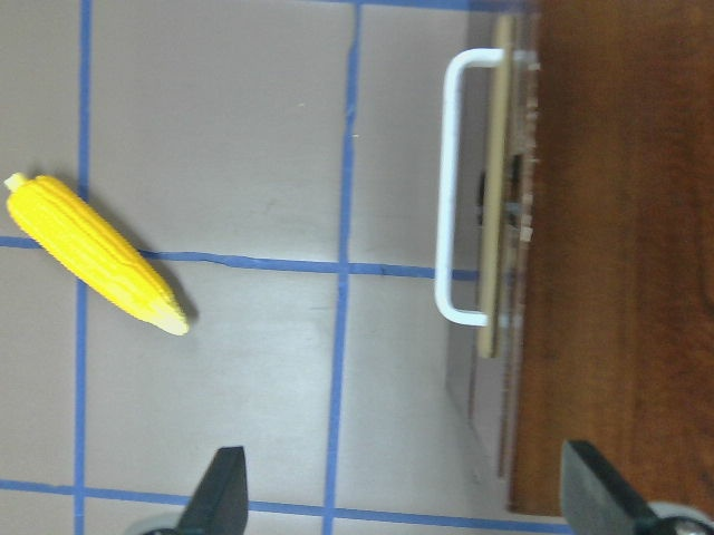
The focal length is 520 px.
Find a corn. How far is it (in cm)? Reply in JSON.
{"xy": [46, 208], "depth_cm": 43.4}
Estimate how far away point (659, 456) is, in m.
0.274
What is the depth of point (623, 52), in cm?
25.4
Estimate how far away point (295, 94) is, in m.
0.466
